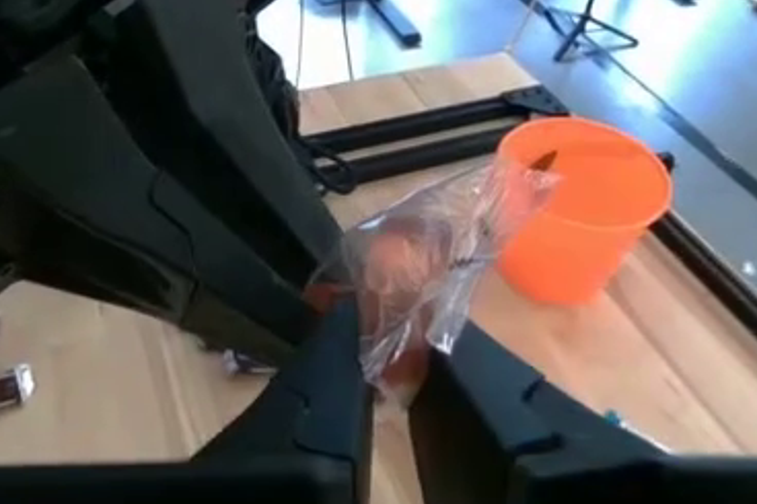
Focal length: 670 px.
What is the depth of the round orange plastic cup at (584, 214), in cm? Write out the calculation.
Physical size ≈ 16.8 cm
Edges: (584, 120), (584, 301)
Size in pixels = 301 - 120 = 181 px
Depth = focal length × physical size / size in pixels = 670 × 16.8 / 181 = 62.2 cm
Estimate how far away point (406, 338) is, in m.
0.092
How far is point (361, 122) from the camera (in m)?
0.787
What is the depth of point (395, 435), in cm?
51.2
